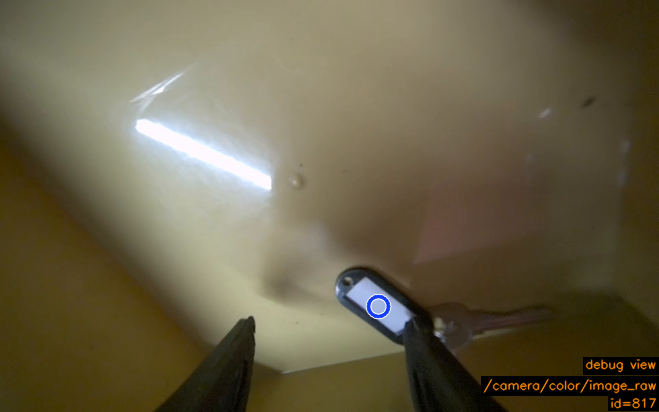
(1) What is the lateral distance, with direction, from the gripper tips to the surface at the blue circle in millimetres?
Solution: right 22 millimetres
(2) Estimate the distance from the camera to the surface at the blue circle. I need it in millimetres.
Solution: 100 millimetres
